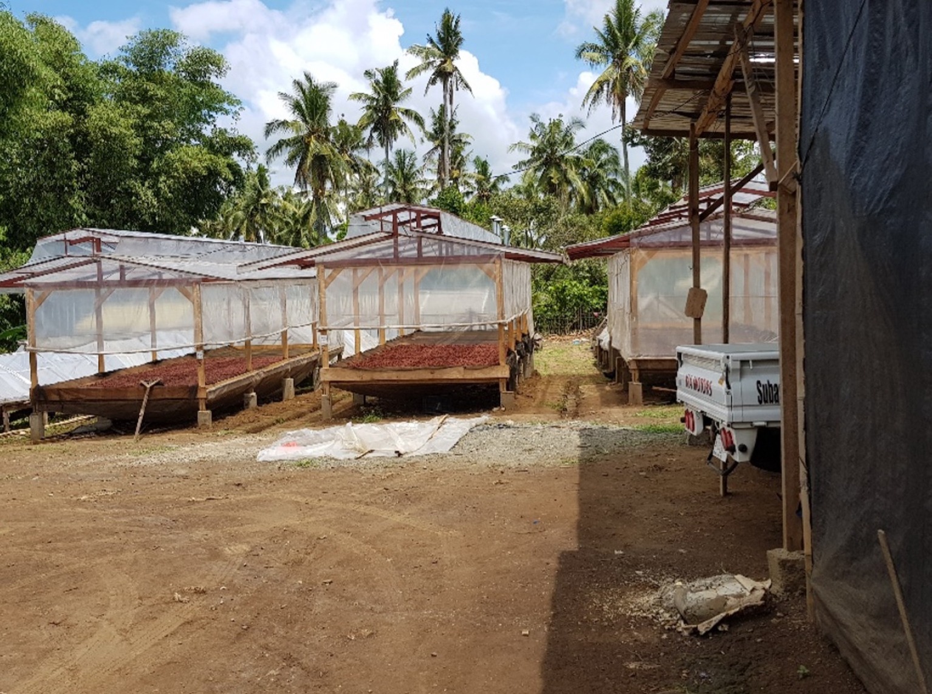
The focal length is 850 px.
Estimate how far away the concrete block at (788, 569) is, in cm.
459.4
